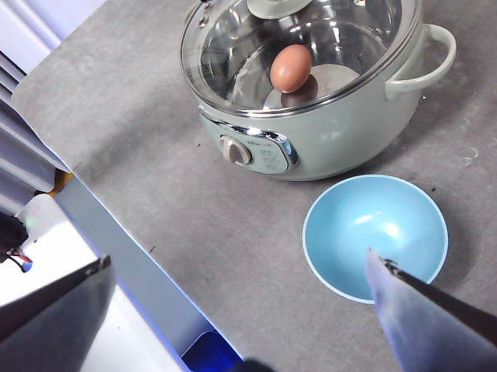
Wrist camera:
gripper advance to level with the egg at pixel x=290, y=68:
31.2 cm
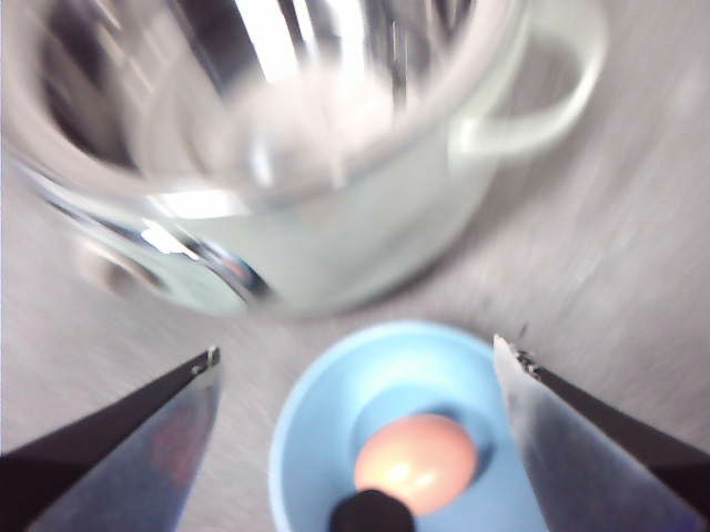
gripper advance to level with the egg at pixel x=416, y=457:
6.5 cm
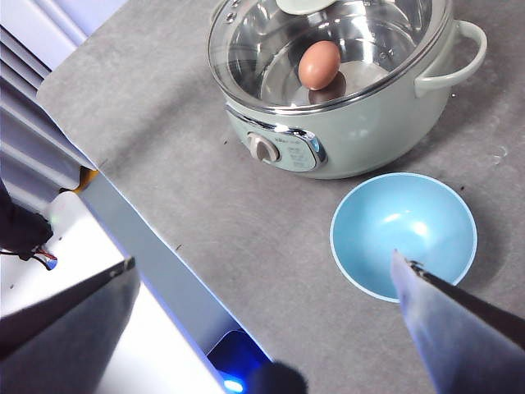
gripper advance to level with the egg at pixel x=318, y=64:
31.1 cm
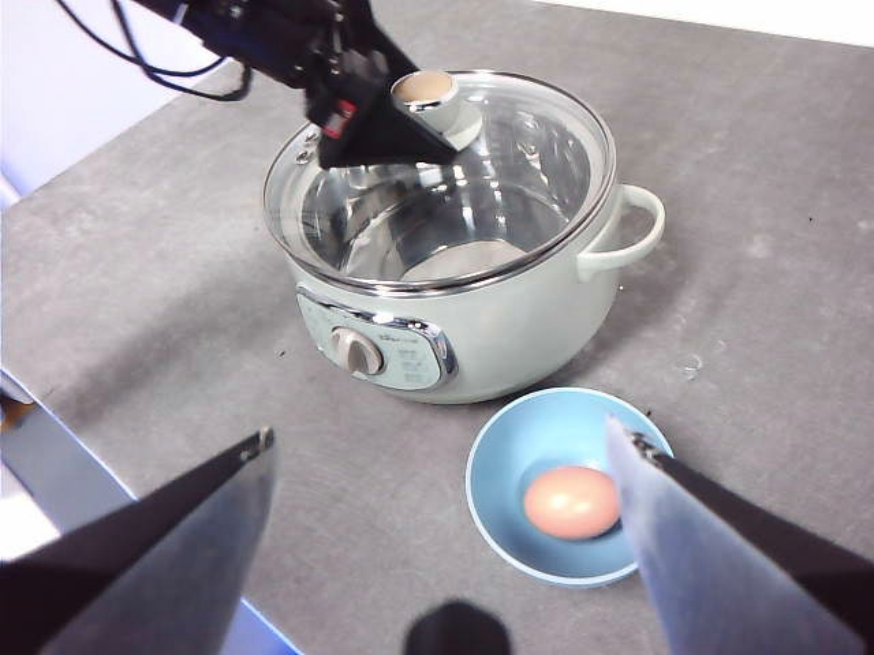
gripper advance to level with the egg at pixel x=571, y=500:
18.6 cm
